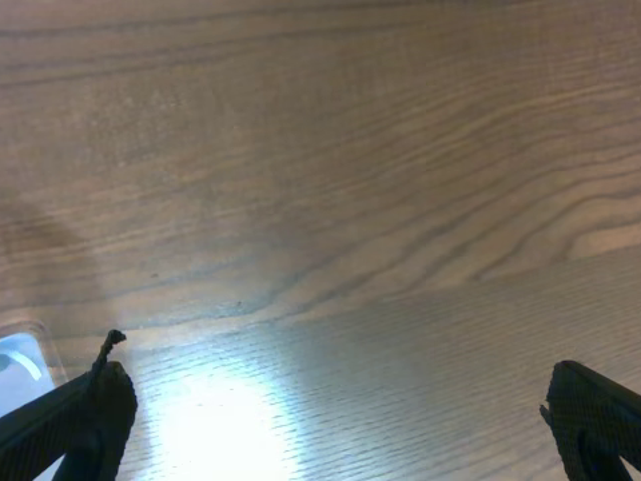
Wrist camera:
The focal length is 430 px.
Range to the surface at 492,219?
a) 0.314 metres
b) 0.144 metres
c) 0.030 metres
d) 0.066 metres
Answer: a
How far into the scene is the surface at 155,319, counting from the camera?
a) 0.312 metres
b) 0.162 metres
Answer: a
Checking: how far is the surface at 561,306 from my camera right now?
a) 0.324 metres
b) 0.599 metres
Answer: a
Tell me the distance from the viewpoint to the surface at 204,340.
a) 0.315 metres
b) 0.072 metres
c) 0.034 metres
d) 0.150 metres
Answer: a
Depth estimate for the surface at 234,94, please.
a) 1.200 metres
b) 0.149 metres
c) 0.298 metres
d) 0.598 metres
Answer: c
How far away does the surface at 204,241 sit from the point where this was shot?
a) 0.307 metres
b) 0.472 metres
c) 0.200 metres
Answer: a
